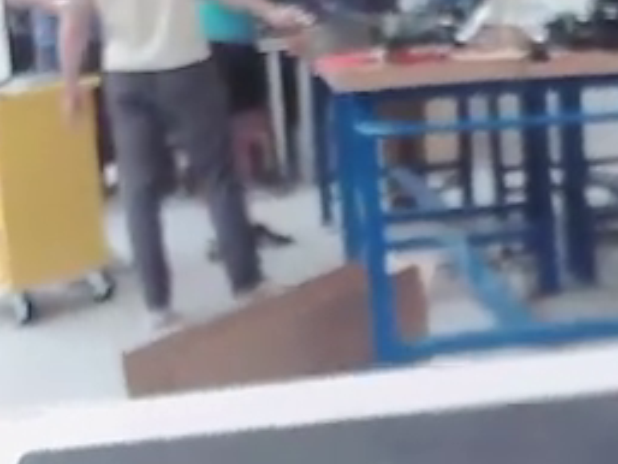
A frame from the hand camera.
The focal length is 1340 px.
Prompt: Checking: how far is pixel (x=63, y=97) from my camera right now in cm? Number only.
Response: 437

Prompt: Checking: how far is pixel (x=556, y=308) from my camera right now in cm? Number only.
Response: 390

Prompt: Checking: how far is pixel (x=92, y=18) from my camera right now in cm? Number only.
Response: 407

